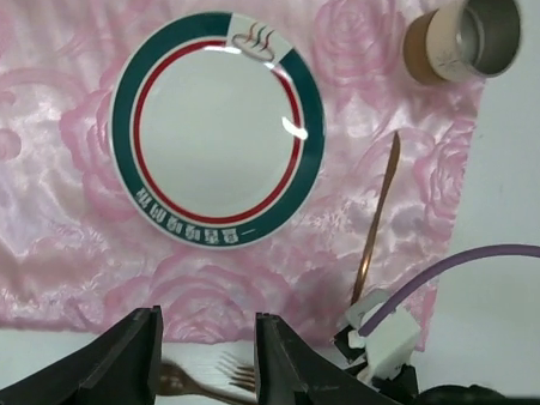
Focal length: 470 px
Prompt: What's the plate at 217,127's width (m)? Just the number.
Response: 0.200

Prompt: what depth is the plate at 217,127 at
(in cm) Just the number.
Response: 42.1

